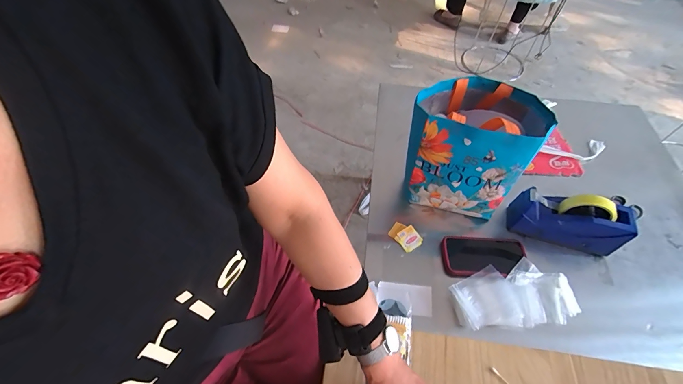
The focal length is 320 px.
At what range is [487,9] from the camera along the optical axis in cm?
234.9

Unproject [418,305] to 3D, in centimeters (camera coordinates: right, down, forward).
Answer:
(14.9, 21.9, 61.0)

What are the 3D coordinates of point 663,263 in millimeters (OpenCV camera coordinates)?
(694, 155, 682)

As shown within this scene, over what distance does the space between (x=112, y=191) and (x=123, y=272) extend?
5.5 centimetres

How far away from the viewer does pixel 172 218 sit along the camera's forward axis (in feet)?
0.700

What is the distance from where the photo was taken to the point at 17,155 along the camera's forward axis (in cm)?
14.0

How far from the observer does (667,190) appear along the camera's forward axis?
2.622 feet

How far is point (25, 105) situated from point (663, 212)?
1.125 metres

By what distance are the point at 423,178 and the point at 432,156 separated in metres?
0.067

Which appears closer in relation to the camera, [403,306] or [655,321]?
[403,306]

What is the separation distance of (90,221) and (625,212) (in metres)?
0.837

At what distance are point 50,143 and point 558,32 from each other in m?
2.955

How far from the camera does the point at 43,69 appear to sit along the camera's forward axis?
0.469ft

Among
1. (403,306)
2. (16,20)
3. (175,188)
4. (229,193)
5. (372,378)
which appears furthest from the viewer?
(403,306)

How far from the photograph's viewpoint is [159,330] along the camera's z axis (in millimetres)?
252

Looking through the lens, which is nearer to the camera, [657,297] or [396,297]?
[396,297]

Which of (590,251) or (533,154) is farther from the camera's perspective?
(590,251)

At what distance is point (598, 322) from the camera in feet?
2.156

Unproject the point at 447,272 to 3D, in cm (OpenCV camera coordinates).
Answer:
(22.1, 16.7, 65.6)

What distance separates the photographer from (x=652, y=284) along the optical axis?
0.655m

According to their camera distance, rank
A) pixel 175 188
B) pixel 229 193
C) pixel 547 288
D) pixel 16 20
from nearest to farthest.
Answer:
1. pixel 16 20
2. pixel 175 188
3. pixel 229 193
4. pixel 547 288

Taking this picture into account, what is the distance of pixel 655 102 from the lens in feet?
6.259

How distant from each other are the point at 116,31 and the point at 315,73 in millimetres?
1862
